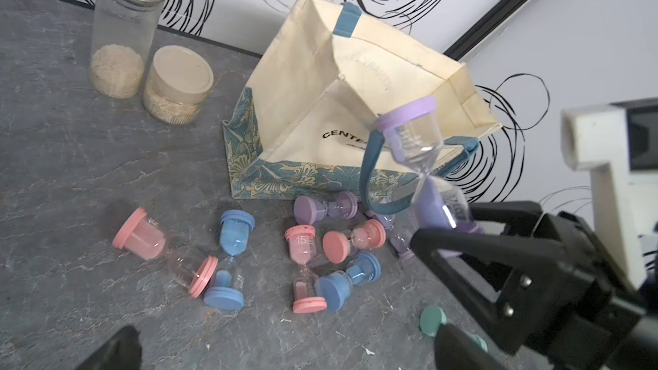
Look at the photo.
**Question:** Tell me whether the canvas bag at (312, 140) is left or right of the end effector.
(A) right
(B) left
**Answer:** A

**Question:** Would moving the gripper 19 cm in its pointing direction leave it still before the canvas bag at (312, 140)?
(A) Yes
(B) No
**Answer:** A

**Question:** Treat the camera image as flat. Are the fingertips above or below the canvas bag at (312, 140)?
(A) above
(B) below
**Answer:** B

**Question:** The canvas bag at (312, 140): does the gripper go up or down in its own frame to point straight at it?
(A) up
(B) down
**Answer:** B

